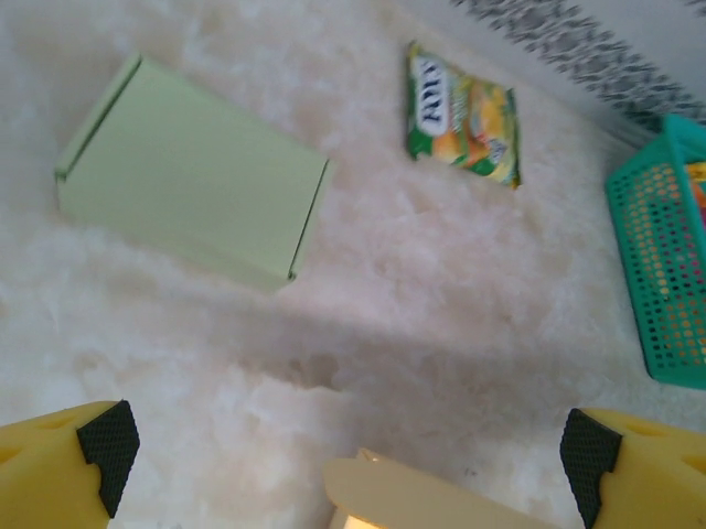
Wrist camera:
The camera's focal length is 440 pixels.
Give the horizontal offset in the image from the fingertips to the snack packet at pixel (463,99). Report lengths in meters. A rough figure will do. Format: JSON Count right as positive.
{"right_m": 0.12}

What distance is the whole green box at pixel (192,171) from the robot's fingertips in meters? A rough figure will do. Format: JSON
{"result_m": 0.23}

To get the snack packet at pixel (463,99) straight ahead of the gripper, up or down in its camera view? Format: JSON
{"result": "up"}

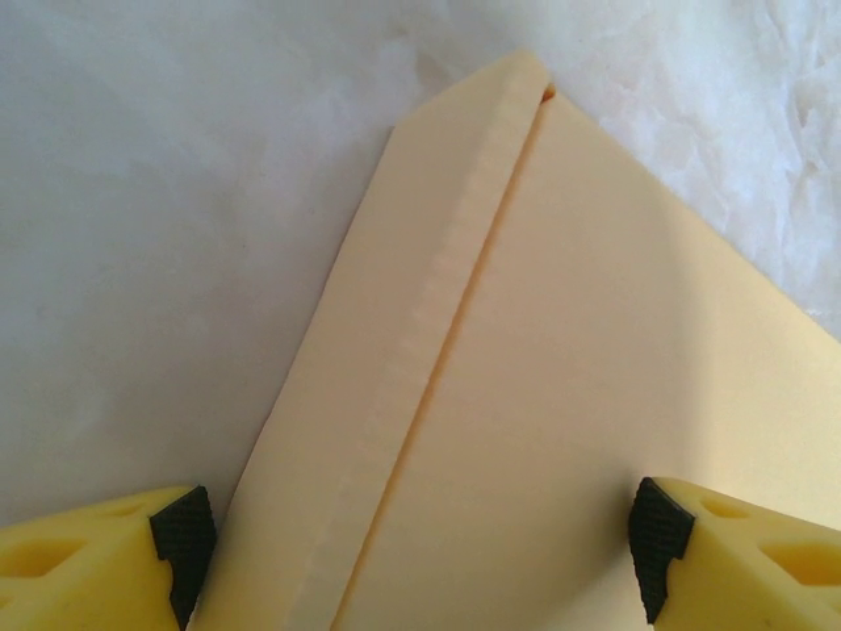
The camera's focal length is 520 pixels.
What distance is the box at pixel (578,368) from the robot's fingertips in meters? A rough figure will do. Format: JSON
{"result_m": 0.04}

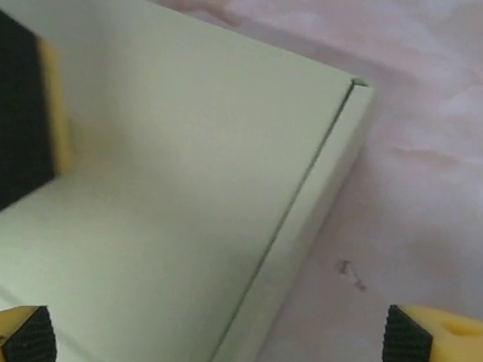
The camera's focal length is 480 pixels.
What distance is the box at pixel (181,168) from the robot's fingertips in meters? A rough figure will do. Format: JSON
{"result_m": 0.05}

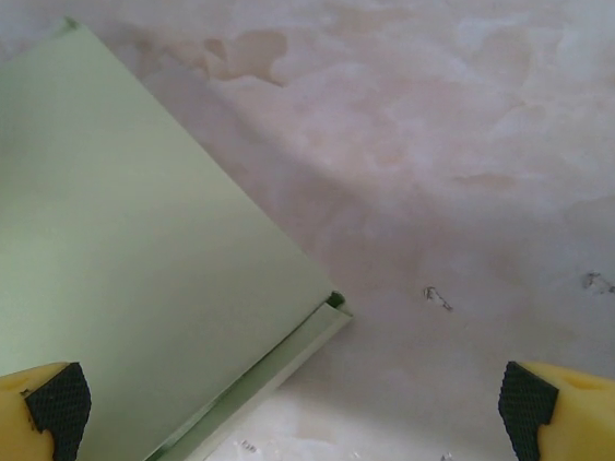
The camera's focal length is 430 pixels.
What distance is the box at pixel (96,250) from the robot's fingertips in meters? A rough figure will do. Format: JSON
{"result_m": 0.08}

